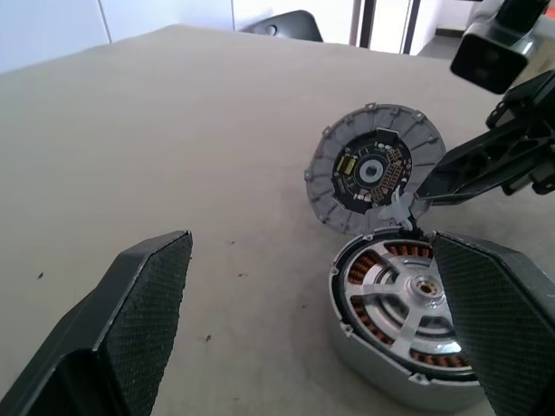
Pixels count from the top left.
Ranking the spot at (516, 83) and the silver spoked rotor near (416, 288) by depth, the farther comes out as the spot at (516, 83).
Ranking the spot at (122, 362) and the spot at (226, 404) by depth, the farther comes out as the spot at (226, 404).
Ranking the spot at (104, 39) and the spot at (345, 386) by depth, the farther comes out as the spot at (104, 39).
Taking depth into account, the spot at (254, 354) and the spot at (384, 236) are 3 inches apart.
